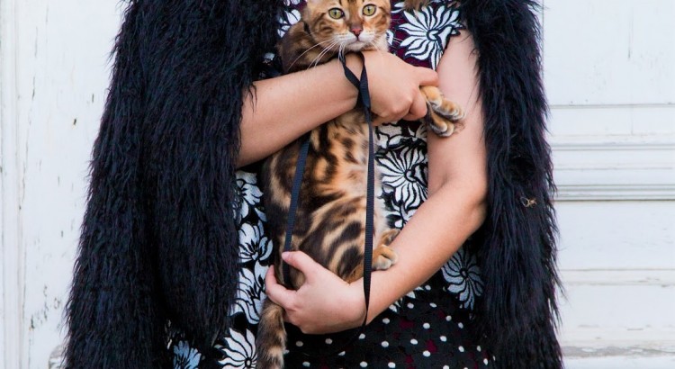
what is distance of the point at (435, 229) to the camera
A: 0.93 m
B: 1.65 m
B: 1.65 m
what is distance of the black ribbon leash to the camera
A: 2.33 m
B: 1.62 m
B: 1.62 m
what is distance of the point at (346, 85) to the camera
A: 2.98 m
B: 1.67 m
B: 1.67 m
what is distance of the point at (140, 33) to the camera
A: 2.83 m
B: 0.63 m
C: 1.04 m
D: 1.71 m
D: 1.71 m
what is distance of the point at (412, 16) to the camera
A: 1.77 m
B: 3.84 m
A: 1.77 m
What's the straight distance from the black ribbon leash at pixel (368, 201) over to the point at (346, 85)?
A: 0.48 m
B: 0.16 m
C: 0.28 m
B: 0.16 m
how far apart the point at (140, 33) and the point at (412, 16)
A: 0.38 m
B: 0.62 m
A: 0.38 m
